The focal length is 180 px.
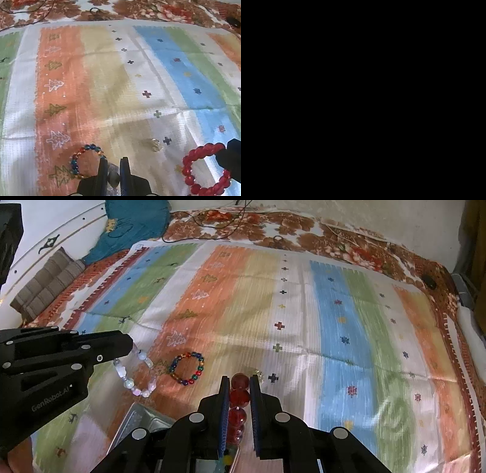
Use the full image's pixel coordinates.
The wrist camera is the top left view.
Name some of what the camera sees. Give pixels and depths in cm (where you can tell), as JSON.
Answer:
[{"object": "small clear trinket", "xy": [154, 145]}, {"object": "striped mat", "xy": [79, 72], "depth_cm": 40.9}]

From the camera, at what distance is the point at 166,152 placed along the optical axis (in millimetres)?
299

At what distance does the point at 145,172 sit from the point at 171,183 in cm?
4.6

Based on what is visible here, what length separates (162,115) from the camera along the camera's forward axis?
347 mm

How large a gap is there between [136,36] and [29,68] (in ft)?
1.084

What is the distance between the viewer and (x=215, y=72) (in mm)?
496

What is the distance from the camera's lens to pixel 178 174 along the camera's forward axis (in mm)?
273

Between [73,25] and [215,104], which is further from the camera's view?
[73,25]

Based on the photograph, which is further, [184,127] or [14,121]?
[184,127]

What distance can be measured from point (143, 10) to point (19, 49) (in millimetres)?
512

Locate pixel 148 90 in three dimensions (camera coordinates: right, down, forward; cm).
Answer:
(6.0, -1.7, 39.2)

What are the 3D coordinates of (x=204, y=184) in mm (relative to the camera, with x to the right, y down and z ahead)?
(142, 140, 258)

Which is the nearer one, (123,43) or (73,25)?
(123,43)

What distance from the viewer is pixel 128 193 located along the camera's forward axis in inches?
3.13

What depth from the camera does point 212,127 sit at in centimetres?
34.7

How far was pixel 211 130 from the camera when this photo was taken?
341 mm

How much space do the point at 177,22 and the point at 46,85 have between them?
594 mm

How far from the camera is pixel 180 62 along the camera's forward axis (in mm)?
490
